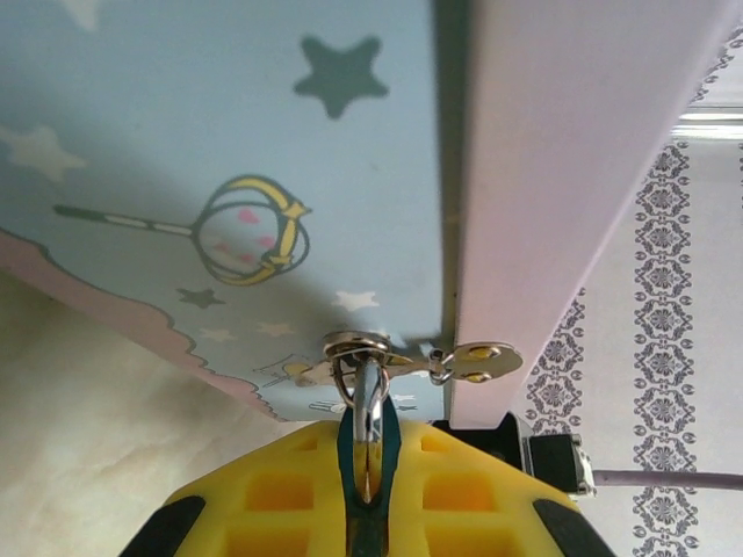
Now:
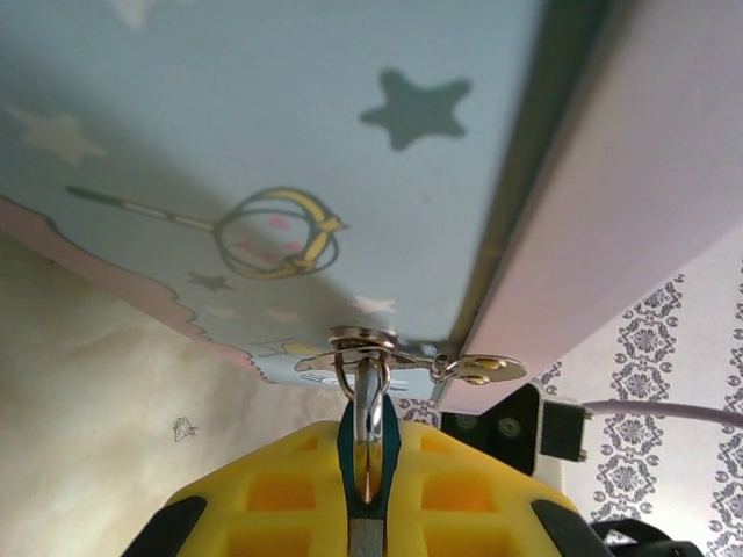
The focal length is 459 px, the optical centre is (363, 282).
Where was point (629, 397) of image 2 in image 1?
[655, 471]
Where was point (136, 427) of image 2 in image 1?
hidden
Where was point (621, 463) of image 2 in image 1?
[657, 546]
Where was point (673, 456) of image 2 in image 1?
[713, 536]
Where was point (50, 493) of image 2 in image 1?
out of view
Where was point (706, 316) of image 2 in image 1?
[721, 381]
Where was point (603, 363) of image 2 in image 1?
[622, 436]
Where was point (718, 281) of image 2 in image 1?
[726, 345]
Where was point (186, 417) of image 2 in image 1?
hidden
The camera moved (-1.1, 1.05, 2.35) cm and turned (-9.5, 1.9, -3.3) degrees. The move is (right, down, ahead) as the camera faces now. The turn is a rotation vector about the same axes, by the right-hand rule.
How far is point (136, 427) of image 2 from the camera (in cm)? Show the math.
Same point in image 1: hidden, so can't triangulate
Depth by eye ≈ 11.4 cm
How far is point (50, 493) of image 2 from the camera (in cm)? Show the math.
Same point in image 1: out of view, so can't triangulate
Depth by eye ≈ 9.0 cm
